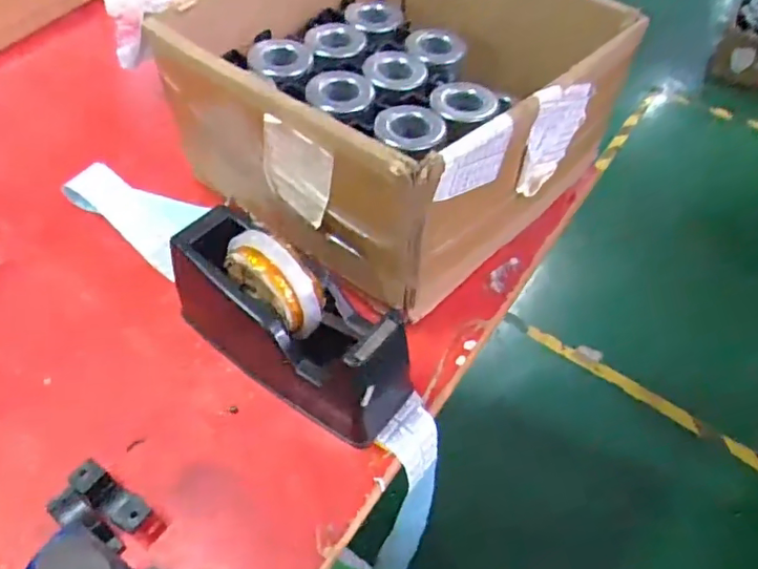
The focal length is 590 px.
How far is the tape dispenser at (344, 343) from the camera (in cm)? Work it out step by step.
Edges: (170, 241), (403, 403)
Physical size ≈ 21.6 cm
Size in pixels = √((403 − 170)² + (403 − 241)²) = 284 px
Distance from the camera = focal length × physical size ÷ size in pixels = 590 × 21.6 ÷ 284 = 44.9 cm
